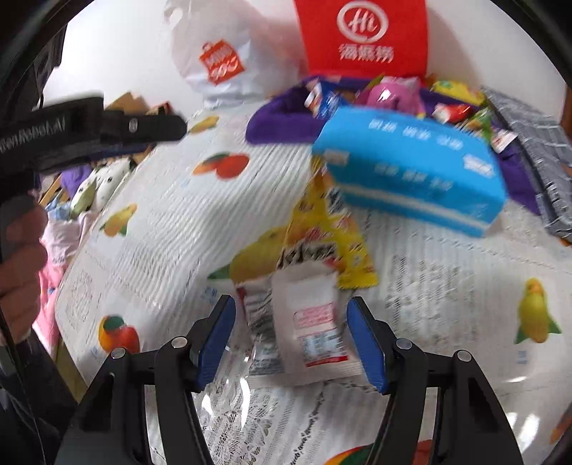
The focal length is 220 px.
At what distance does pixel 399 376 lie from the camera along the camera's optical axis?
0.051m

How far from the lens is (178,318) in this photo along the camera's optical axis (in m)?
0.152

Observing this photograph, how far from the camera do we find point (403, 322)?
0.122 metres

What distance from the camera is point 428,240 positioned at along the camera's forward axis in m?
0.153

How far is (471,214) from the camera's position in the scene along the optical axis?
0.412ft

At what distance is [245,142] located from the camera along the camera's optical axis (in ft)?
0.934

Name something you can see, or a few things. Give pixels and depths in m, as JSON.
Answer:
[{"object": "white sachet", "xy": [311, 322], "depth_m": 0.115}]

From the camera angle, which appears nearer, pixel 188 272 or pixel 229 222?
pixel 188 272

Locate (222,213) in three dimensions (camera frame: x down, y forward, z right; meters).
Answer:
(-0.030, 0.210, -0.068)

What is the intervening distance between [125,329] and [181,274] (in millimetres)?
84

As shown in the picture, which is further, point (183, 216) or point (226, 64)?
point (226, 64)

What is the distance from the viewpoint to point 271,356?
11.7cm

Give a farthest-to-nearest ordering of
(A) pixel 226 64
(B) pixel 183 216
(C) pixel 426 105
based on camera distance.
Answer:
(A) pixel 226 64 > (C) pixel 426 105 > (B) pixel 183 216

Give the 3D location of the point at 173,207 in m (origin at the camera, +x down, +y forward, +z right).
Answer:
(-0.042, 0.232, -0.139)

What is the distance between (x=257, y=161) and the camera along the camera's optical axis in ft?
0.819

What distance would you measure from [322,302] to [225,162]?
0.734 feet

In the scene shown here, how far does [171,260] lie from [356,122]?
0.206 meters

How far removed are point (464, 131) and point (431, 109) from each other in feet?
0.621
